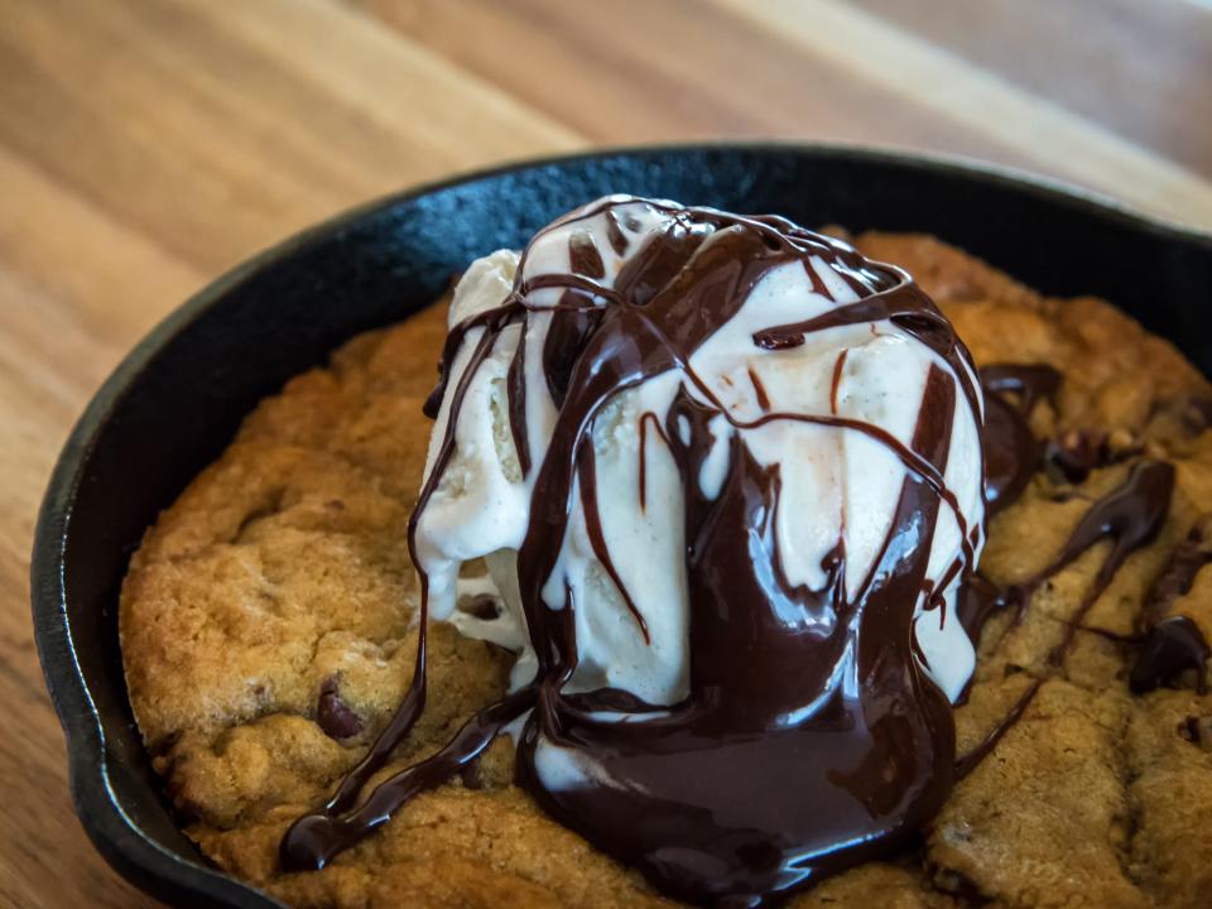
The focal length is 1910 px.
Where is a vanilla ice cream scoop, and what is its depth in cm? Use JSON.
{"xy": [636, 436], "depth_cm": 21.5}
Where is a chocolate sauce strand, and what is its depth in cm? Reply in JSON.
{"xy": [1096, 527], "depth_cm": 24.7}
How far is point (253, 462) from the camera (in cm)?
25.8
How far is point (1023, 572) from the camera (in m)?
0.24
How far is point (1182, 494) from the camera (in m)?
0.25
